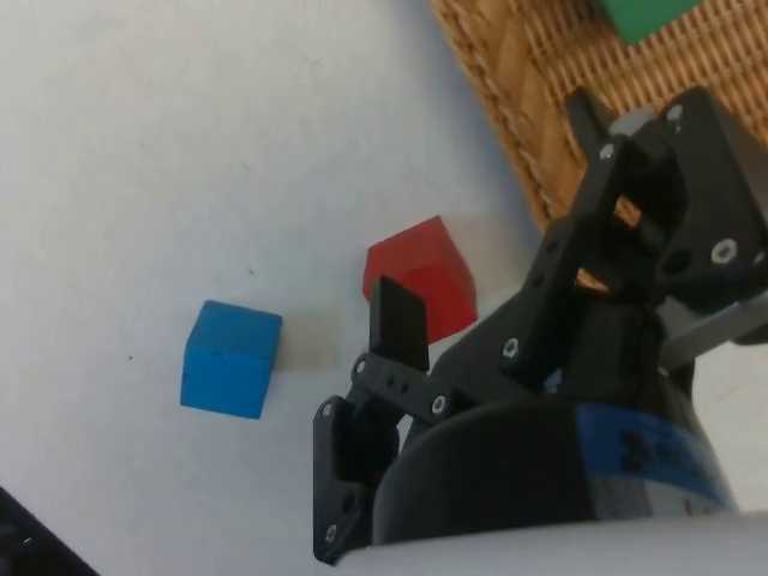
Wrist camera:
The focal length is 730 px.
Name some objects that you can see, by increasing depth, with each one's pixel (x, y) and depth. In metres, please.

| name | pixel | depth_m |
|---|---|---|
| wicker basket | [522, 59] | 0.349 |
| red cube | [423, 258] | 0.392 |
| blue cube | [231, 352] | 0.429 |

